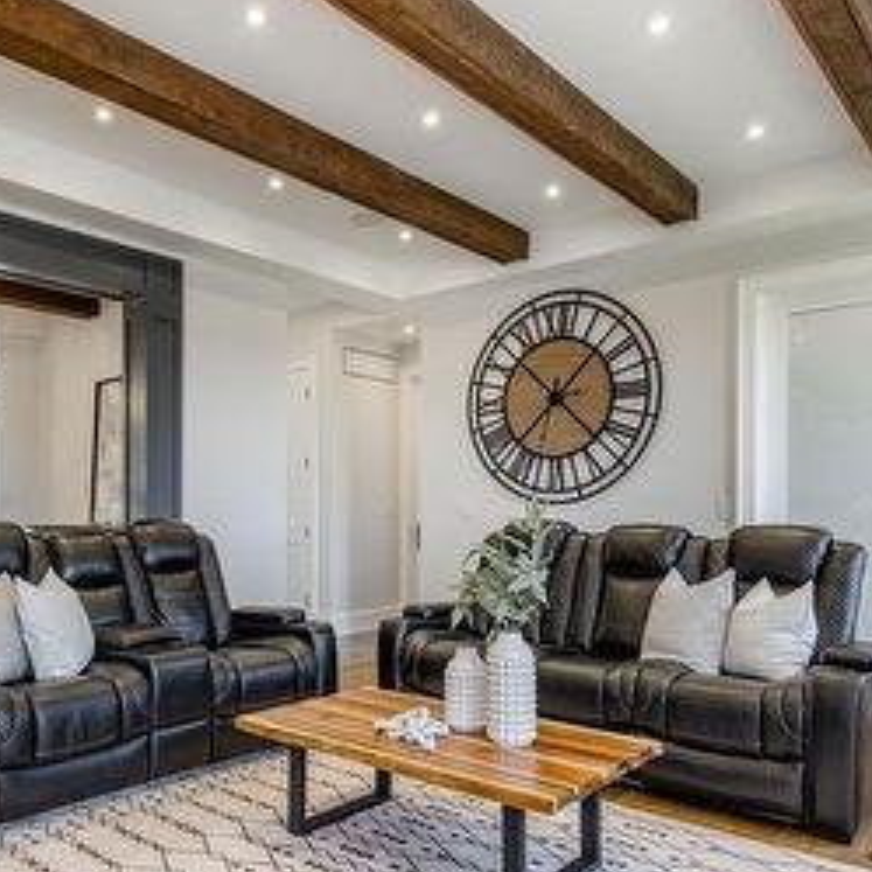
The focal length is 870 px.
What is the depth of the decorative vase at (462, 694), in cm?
282.4
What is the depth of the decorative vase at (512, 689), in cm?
268.4
